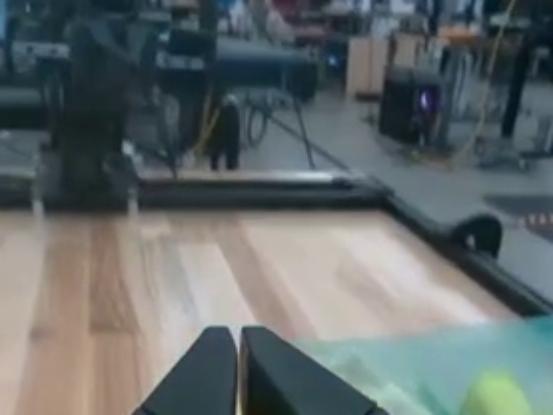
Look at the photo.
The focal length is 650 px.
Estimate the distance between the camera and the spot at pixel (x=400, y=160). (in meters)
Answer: 4.10
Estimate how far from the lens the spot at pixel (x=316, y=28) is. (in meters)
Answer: 4.39
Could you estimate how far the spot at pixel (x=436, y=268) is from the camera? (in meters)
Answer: 0.65
